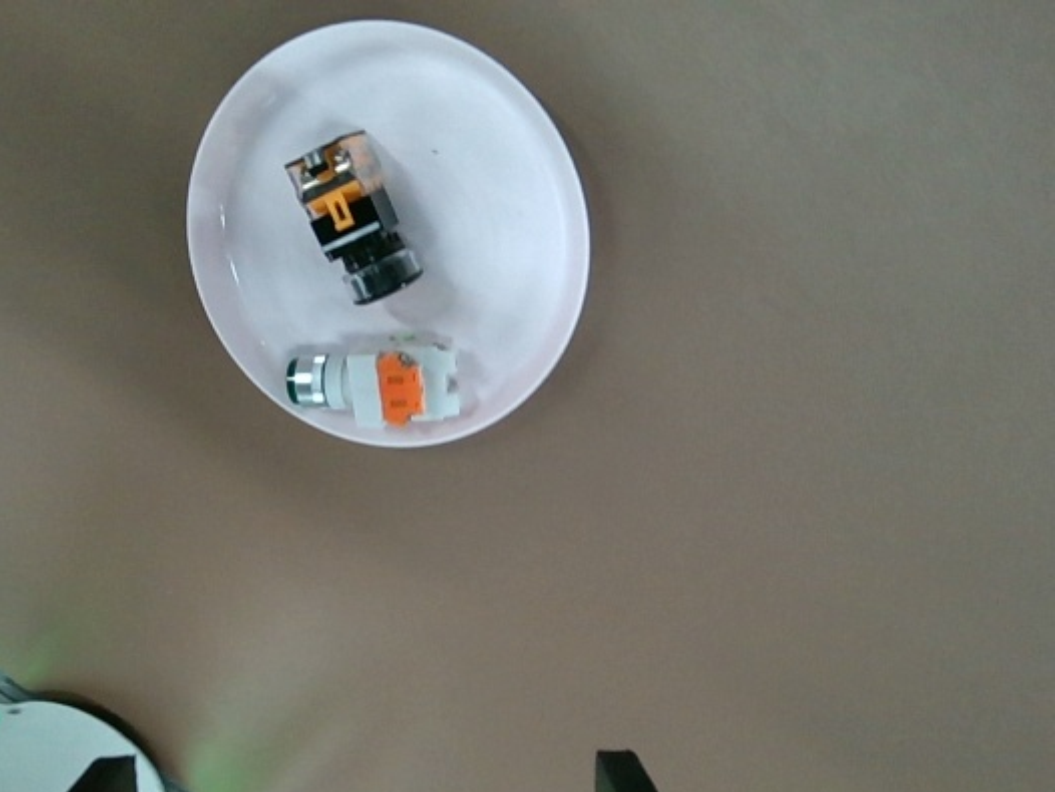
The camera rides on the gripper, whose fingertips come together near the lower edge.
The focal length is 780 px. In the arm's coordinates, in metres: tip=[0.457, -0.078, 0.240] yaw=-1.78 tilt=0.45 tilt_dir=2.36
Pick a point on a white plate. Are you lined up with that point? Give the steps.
White plate: pixel (482, 179)
Spot straight below the gripper: (513, 384)
Error right in the picture ≈ -0.017 m
Error up in the picture ≈ 0.090 m
Picture right, in the arm's axes = (cos(yaw), sin(yaw)) = (cos(-1.78), sin(-1.78)) = (-0.208, -0.978)
Picture up, in the arm's axes = (-sin(yaw), cos(yaw)) = (0.978, -0.208)
Move = error right × picture right + error up × picture up = -0.017 × (-0.208, -0.978) + 0.090 × (0.978, -0.208) = (0.092, -0.002) m
Target = tip + move = (0.457, -0.078) + (0.092, -0.002) = (0.549, -0.080) m
Distance to move = √(0.092² + (-0.002)²) = 0.092 m
Lined up (within 0.02 m)? 0.092 ≥ 0.02, so no
